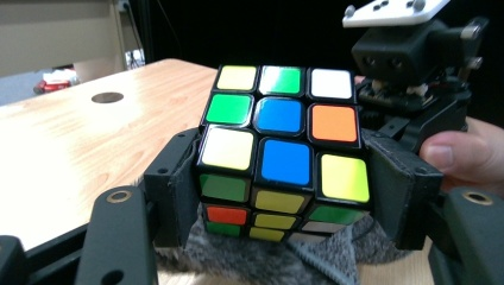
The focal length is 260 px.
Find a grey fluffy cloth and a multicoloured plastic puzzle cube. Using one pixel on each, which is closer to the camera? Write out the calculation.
Grey fluffy cloth: at (249, 260), depth: about 16.2 cm
Multicoloured plastic puzzle cube: at (281, 172), depth: about 8.4 cm
Depths: 8.4 < 16.2
Answer: multicoloured plastic puzzle cube
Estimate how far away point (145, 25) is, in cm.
142.1
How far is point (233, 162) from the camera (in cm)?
8.7
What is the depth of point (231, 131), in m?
0.09
